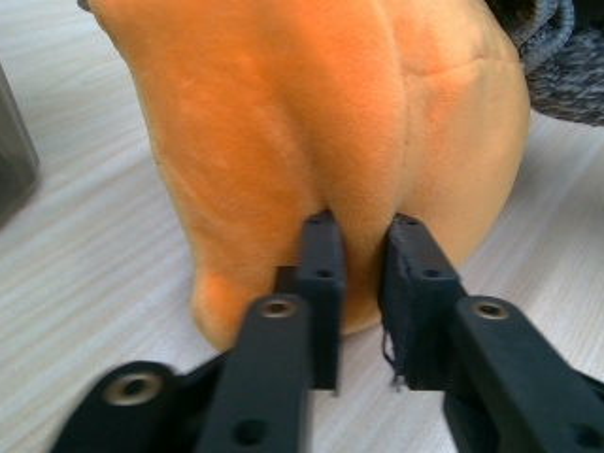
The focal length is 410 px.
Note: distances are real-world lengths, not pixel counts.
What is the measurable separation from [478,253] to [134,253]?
0.147m

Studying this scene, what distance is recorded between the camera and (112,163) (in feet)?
0.659

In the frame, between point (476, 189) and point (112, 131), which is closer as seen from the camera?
point (476, 189)

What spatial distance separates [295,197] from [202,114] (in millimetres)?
27

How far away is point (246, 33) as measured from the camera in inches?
3.33

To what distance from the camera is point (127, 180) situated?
19.5cm

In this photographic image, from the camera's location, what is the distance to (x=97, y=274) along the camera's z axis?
0.530 ft

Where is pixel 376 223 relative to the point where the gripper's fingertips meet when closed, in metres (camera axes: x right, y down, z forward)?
(0.001, -0.008, -0.018)

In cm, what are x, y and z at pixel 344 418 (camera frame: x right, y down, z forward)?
(1.4, 6.3, 13.4)

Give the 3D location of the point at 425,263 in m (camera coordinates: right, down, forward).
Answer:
(0.024, 0.007, 0.078)

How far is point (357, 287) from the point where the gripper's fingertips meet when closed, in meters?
0.013

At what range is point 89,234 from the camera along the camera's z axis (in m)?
0.173

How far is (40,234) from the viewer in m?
0.172

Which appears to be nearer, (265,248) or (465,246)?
(265,248)

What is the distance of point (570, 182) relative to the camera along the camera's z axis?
0.709 feet

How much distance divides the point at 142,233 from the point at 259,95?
109 mm

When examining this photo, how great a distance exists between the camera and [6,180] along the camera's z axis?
0.169m

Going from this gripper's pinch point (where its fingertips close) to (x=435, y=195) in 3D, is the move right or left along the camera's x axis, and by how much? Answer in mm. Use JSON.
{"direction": "right", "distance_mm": 19}

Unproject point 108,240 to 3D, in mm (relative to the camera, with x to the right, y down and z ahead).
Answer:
(-79, 6, 172)

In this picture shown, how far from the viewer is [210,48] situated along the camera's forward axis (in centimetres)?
8.6

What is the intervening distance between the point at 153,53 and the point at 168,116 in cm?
1.3

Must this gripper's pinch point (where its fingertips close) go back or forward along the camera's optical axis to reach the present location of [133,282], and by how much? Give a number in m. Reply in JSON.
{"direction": "forward", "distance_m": 0.048}

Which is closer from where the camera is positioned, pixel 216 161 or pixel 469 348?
pixel 469 348

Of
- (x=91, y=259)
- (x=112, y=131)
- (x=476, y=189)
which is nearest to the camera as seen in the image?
(x=476, y=189)

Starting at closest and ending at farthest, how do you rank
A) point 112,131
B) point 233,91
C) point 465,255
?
point 233,91 → point 465,255 → point 112,131

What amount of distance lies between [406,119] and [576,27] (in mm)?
91

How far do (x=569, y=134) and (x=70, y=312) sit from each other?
280 mm
